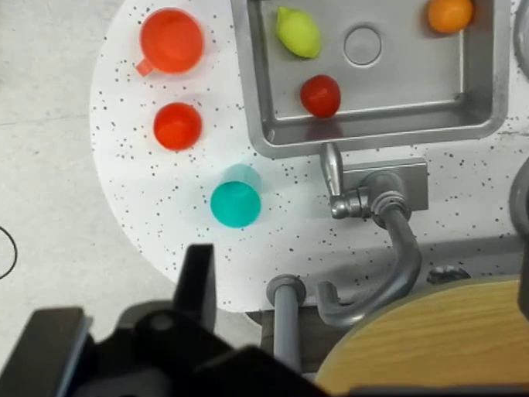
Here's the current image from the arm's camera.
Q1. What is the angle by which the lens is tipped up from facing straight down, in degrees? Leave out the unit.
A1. 21

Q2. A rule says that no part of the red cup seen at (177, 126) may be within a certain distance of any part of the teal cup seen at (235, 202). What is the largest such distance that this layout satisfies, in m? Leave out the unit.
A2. 0.042

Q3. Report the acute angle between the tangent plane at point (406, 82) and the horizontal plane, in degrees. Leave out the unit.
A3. 4

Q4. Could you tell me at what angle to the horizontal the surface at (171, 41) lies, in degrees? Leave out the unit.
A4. 2

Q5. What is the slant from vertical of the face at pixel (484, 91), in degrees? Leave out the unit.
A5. 14

